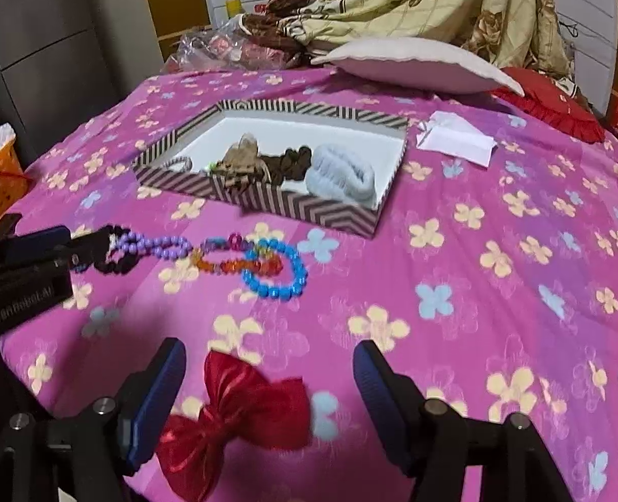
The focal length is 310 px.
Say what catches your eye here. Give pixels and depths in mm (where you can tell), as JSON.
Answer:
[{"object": "folded paper", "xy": [453, 137], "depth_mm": 409}, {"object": "pillow", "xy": [418, 64], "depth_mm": 490}, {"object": "red bow", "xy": [238, 416], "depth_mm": 166}, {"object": "pink flowered bedspread", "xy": [509, 282], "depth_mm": 245}, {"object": "grey fridge", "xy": [37, 18]}]

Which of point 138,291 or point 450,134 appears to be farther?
point 450,134

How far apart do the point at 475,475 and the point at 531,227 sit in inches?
10.83

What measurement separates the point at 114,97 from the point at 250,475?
68.30 inches

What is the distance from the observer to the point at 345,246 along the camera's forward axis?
0.29 meters

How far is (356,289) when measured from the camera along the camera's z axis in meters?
0.25

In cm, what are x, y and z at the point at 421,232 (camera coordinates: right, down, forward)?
(11.2, -1.9, 29.6)

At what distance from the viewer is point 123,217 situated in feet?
1.11

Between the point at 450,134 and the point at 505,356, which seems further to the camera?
the point at 450,134

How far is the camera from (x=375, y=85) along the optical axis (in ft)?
2.01

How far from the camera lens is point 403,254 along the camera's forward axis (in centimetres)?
27.7

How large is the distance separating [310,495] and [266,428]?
0.175 ft

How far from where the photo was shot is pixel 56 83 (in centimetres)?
86.6

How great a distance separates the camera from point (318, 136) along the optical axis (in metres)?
0.44

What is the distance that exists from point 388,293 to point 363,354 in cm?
14.5

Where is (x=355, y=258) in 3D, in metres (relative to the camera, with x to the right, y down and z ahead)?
(0.042, 0.006, 0.277)

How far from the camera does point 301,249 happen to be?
0.943ft

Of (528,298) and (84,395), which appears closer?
(84,395)
